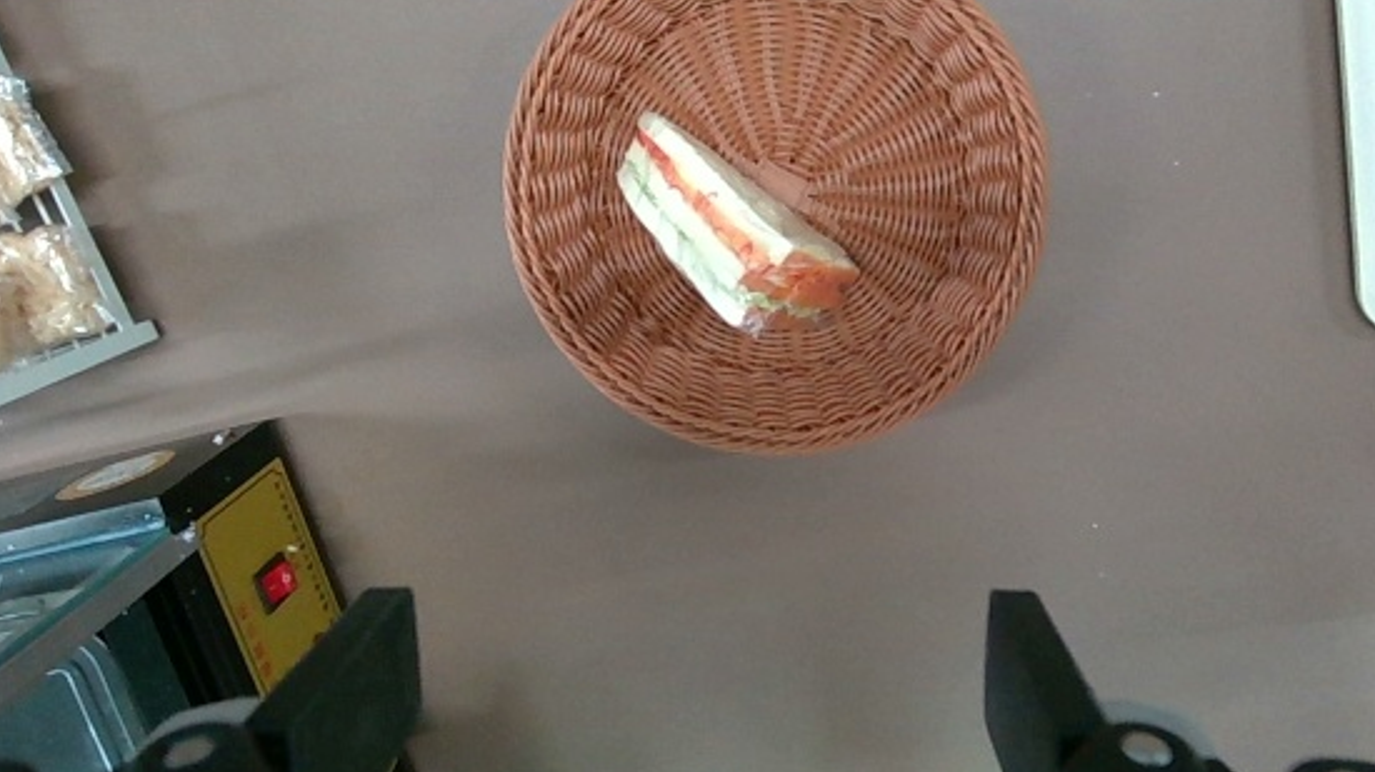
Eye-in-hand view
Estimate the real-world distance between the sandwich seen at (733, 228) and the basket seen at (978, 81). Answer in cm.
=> 16.1 cm
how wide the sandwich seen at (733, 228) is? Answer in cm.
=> 5.9 cm
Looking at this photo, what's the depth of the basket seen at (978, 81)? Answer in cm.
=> 52.0 cm
